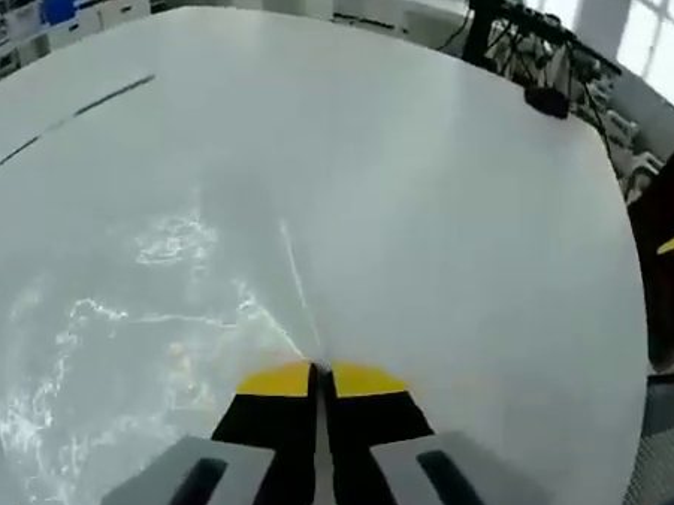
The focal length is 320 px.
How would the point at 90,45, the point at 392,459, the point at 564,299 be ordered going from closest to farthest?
the point at 392,459
the point at 564,299
the point at 90,45

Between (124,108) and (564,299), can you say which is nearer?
(564,299)

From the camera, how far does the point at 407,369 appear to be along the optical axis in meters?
0.138

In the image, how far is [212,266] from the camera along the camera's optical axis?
0.158 m

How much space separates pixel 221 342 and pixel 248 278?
38 millimetres

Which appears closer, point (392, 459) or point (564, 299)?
point (392, 459)

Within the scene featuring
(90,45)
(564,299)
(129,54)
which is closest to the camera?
(564,299)

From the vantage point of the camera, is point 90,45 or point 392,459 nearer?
point 392,459

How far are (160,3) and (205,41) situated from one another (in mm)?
2799

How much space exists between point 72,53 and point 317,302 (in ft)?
2.661

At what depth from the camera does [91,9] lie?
104.6 centimetres

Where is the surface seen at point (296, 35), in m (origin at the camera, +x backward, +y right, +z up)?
(-0.458, -0.067, 0.382)

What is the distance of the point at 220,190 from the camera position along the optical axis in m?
0.194

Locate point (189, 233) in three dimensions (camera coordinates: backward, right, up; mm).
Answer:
(-169, -86, 9)

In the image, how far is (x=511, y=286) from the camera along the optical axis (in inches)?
6.88

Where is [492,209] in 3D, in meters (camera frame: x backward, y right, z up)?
(-0.217, 0.118, 0.029)

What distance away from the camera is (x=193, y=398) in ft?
0.379

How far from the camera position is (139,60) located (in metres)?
0.351

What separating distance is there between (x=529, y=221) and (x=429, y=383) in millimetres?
158

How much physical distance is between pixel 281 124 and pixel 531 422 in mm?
281

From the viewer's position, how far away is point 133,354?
0.396 feet

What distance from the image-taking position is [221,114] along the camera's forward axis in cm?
25.6

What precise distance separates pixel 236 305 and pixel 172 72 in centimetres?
34.9
